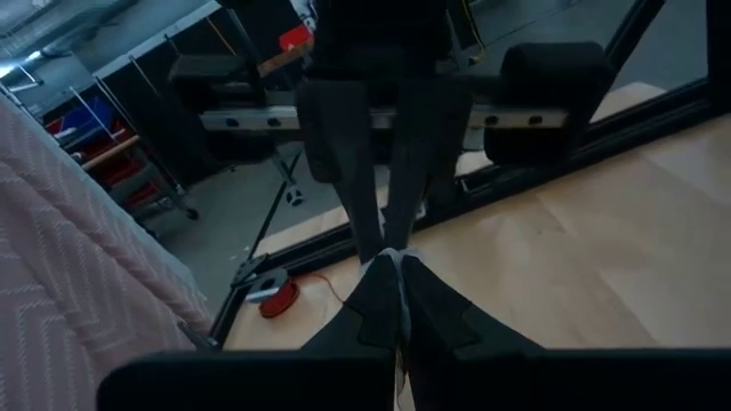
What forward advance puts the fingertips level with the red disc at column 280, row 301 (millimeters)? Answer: Estimated 342 millimeters.
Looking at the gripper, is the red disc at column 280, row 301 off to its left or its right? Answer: Pretty sure it's left.
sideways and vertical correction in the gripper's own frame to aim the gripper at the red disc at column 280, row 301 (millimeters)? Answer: You'd move 133 millimeters to the left and 242 millimeters down.
